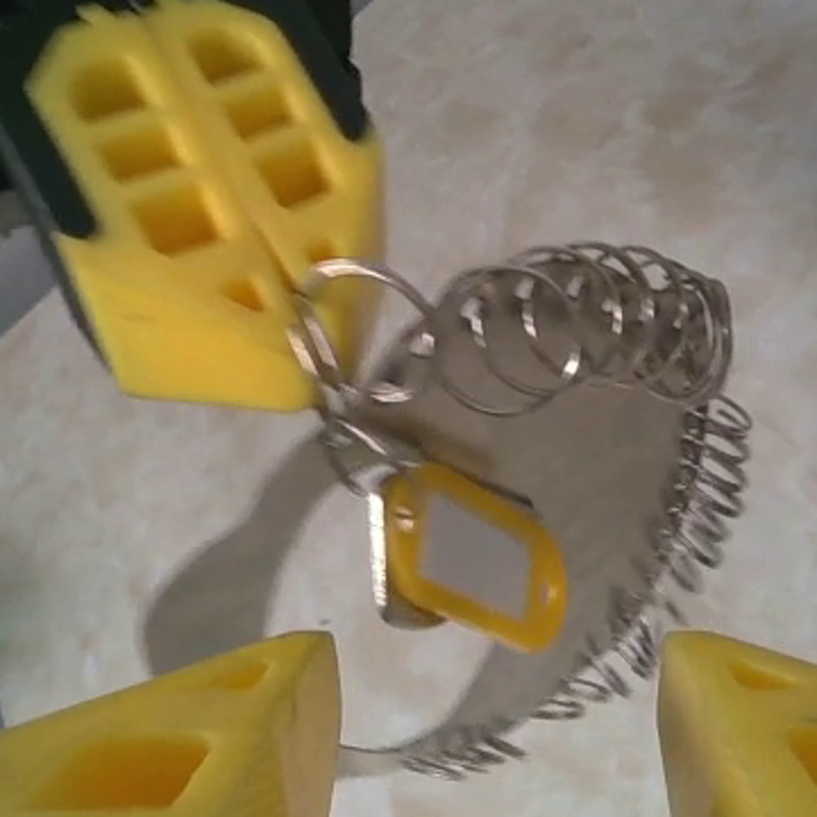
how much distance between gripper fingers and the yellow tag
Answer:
3.5 cm
